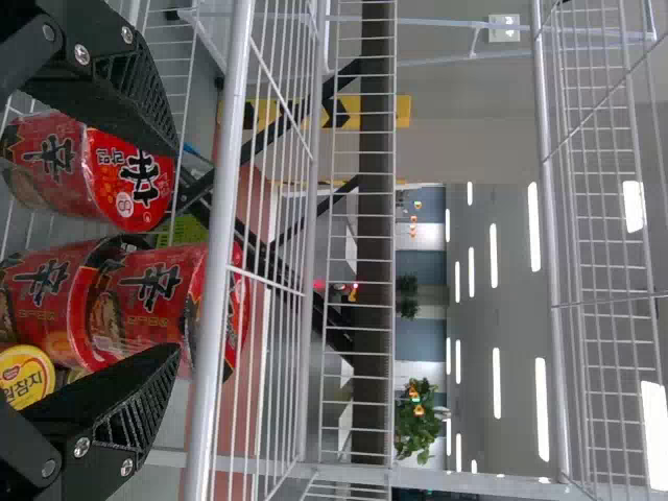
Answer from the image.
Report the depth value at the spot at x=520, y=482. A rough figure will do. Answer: 412 millimetres from the camera.
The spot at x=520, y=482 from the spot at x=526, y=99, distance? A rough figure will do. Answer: About 1461 millimetres, straight-line.
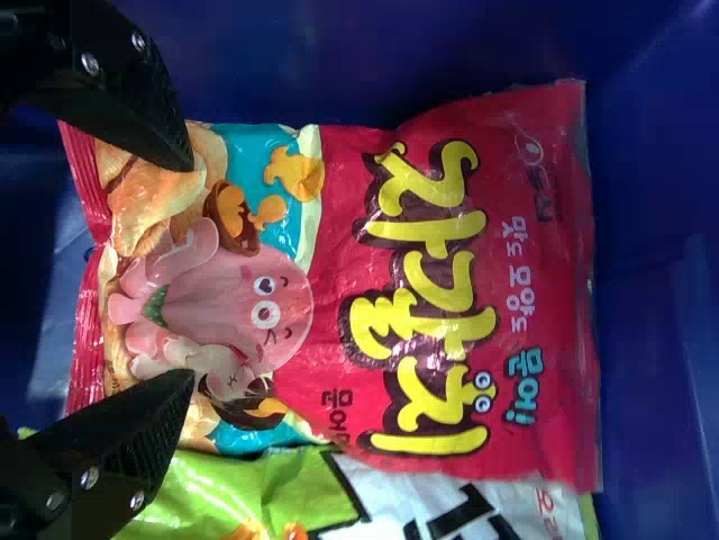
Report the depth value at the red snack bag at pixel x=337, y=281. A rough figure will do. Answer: 171 millimetres from the camera.
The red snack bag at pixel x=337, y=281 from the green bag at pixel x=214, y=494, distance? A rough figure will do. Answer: About 94 millimetres, straight-line.
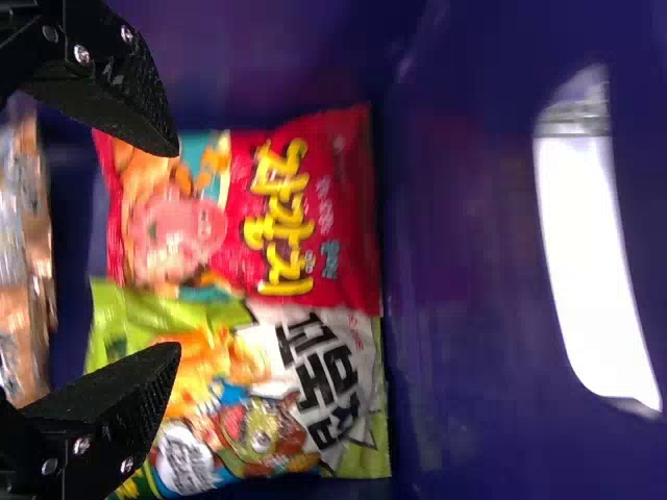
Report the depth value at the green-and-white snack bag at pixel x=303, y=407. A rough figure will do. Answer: 314 millimetres from the camera.
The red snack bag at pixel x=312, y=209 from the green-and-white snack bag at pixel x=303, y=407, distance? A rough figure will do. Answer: About 154 millimetres, straight-line.
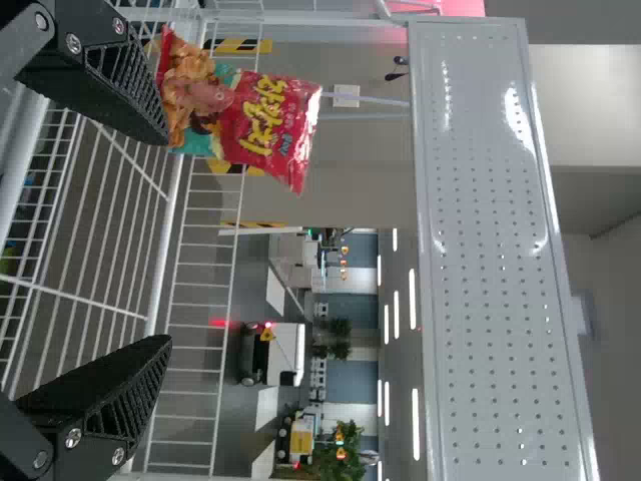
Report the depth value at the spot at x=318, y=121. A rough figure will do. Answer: 1769 millimetres from the camera.
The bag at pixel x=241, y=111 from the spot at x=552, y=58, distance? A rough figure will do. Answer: About 1921 millimetres, straight-line.
